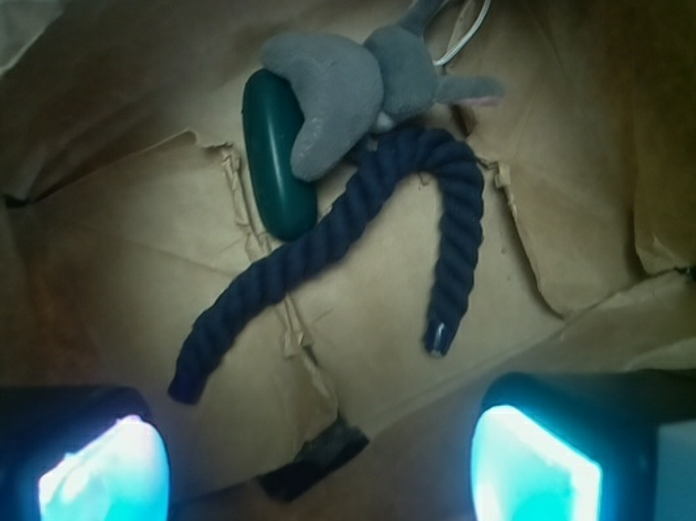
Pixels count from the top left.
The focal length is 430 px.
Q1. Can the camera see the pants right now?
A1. Nope.

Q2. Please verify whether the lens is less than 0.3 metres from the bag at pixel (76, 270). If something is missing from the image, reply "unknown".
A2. Yep.

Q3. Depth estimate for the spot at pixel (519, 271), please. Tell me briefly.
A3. Roughly 0.195 metres from the viewpoint.

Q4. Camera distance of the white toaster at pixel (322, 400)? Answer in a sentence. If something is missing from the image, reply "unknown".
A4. unknown

